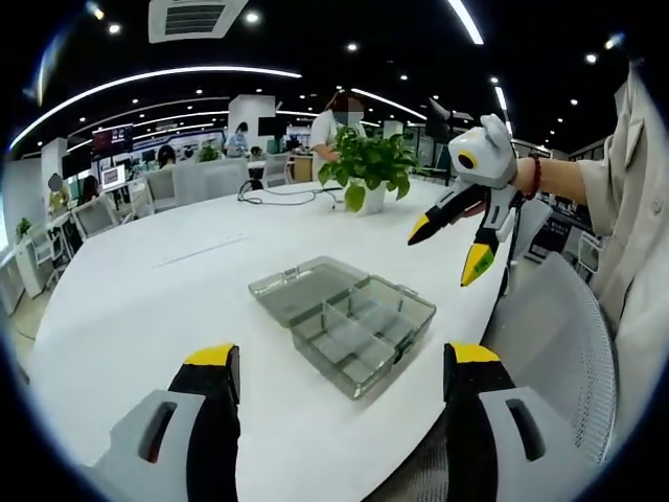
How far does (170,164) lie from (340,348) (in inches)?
76.78

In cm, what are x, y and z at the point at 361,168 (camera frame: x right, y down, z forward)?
(7.1, -26.8, 69.5)

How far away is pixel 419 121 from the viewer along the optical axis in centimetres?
500.7

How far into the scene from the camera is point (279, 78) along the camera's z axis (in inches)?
152.86

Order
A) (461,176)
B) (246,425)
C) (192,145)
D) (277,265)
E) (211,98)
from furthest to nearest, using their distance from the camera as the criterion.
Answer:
(192,145) → (211,98) → (277,265) → (461,176) → (246,425)

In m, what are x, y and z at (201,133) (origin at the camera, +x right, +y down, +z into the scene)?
(-3.818, -3.208, 4.561)

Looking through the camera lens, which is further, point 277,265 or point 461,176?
point 277,265

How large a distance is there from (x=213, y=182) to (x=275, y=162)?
2.15 metres

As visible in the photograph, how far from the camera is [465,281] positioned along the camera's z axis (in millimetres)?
215

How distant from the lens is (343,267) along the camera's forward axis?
389 millimetres

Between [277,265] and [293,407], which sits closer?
[293,407]

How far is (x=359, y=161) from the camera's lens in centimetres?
69.9

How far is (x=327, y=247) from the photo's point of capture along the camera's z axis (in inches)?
20.88

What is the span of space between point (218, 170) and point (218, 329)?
103.5 centimetres

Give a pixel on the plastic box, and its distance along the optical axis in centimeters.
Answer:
(395, 357), 21.1 centimeters

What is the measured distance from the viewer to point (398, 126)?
16.643 feet

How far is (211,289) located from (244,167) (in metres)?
0.98

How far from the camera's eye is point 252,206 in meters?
0.84
